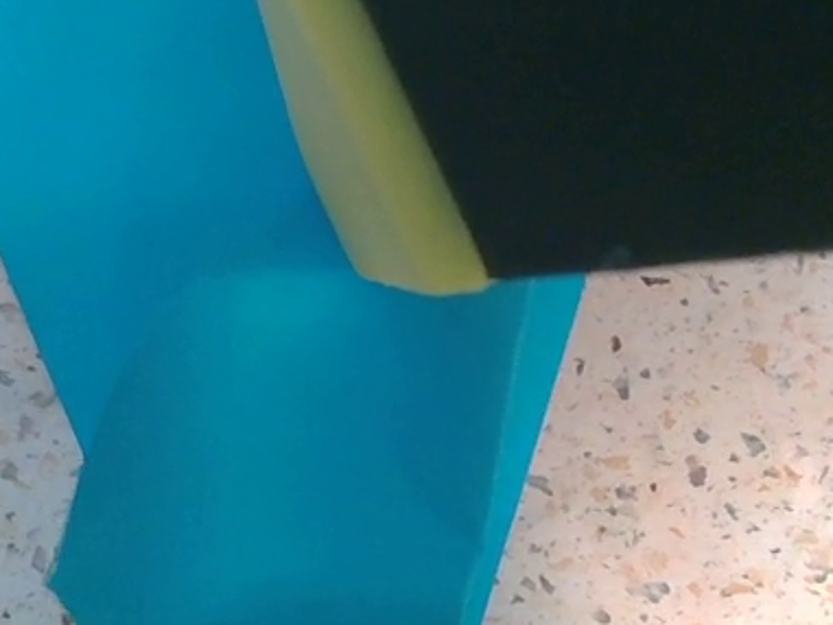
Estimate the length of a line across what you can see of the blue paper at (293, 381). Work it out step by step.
Physical size ≈ 7.9 cm
Opposite edges: (81, 444), (578, 298)
Size in pixels = sqrt((578 - 81)^2 + (444 - 298)^2) = 518 px
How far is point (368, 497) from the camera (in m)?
0.112
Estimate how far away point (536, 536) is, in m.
0.125
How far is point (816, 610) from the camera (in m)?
0.123
